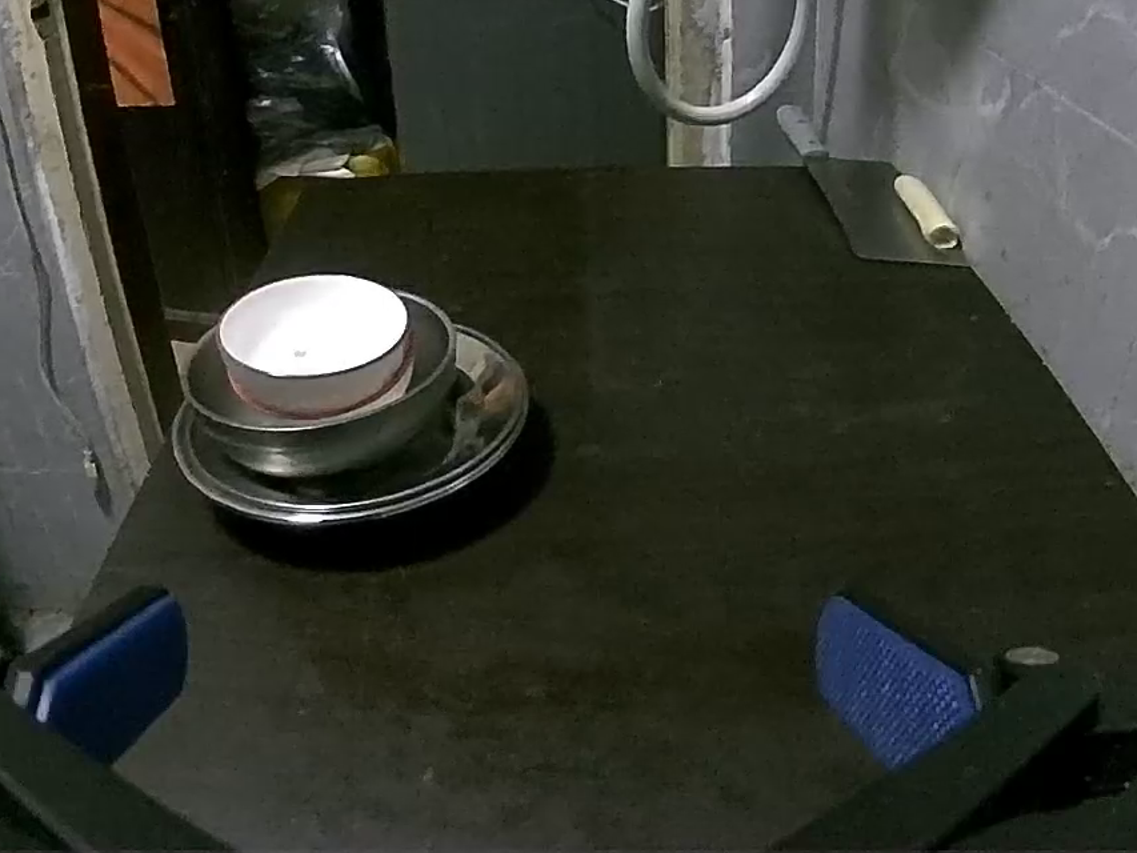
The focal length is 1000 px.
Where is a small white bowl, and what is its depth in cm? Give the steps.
Pixel: (315, 343)
Edges: (223, 355), (410, 337)
Size in the image = sqrt((410 - 223)^2 + (355 - 337)^2) = 188 px
Physical size: about 8.2 cm
Depth = focal length * physical size / size in the image = 1000 * 8.2 / 188 = 43.6 cm
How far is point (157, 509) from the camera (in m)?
0.444
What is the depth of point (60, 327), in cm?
114.4
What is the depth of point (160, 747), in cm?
32.5
